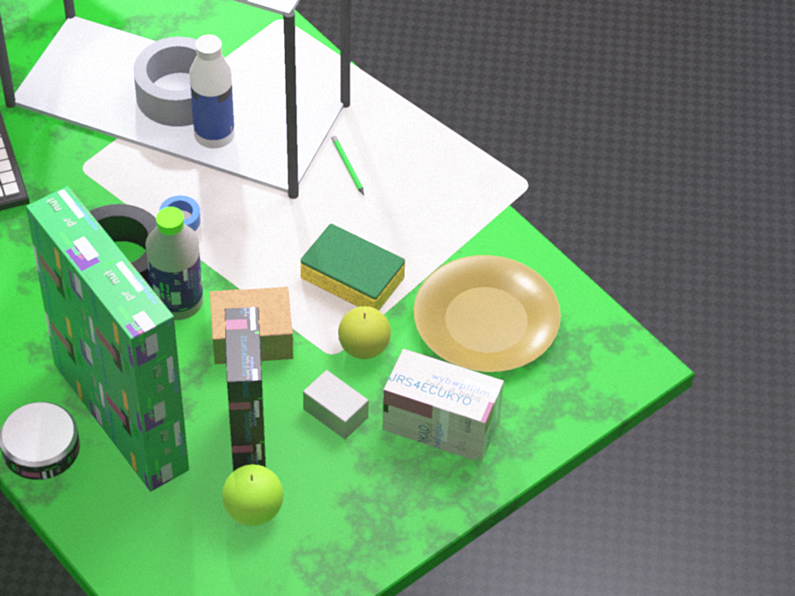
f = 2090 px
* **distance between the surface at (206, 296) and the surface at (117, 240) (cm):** 14
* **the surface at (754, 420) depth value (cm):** 309
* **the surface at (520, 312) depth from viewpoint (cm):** 242
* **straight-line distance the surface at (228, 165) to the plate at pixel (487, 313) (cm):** 38
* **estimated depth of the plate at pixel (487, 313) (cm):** 242
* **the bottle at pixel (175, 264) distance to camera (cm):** 233
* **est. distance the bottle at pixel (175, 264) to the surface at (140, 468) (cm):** 24
